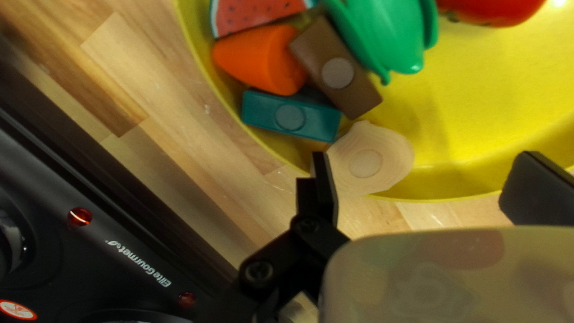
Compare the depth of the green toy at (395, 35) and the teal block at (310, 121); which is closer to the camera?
the green toy
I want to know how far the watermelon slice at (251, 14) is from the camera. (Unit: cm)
14.4 cm
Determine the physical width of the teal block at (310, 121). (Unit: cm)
2.1 cm
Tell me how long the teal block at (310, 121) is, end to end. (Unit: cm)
5.1 cm
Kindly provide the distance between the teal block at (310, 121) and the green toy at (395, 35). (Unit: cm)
5.6 cm
